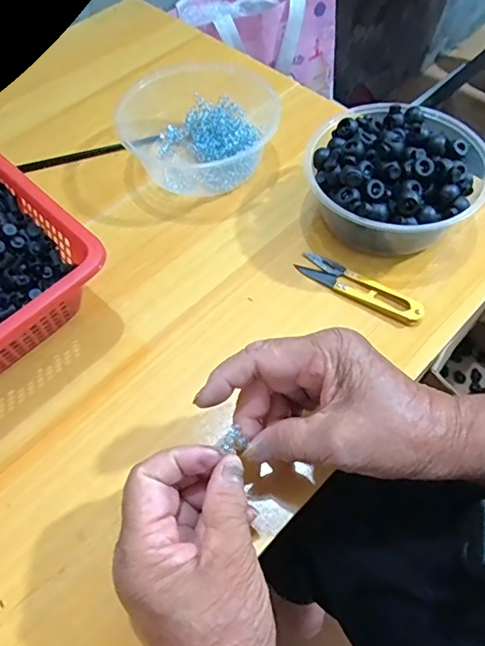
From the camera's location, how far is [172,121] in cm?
48.3

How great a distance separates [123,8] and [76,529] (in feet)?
2.020

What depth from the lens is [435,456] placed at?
245 mm

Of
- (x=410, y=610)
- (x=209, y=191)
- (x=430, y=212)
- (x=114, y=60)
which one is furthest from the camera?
(x=114, y=60)

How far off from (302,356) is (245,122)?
297 millimetres

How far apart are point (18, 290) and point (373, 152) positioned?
288 millimetres

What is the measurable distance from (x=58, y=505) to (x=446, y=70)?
1491 mm

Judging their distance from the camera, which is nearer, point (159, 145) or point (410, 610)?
point (410, 610)

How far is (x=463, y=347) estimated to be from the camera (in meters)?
0.902

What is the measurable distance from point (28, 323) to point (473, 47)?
1454mm

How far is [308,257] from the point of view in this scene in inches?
15.92

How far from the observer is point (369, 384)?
0.812 ft

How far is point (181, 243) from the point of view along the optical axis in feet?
1.377

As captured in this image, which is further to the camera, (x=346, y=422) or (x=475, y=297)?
(x=475, y=297)

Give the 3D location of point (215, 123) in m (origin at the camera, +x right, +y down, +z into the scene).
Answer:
(-0.026, -0.193, 0.466)

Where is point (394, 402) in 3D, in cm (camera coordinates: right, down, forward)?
(7.8, 4.0, 24.6)

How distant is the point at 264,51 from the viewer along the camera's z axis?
0.661 metres

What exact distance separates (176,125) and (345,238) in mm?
214

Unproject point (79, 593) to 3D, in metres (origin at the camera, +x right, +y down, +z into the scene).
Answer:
(-0.095, 0.157, 0.280)

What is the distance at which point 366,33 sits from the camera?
104.6 centimetres

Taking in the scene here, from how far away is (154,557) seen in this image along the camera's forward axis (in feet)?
0.754

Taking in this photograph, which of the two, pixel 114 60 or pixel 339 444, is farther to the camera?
pixel 114 60

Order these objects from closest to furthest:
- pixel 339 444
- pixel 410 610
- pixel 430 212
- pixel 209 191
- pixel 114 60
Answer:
1. pixel 339 444
2. pixel 410 610
3. pixel 430 212
4. pixel 209 191
5. pixel 114 60
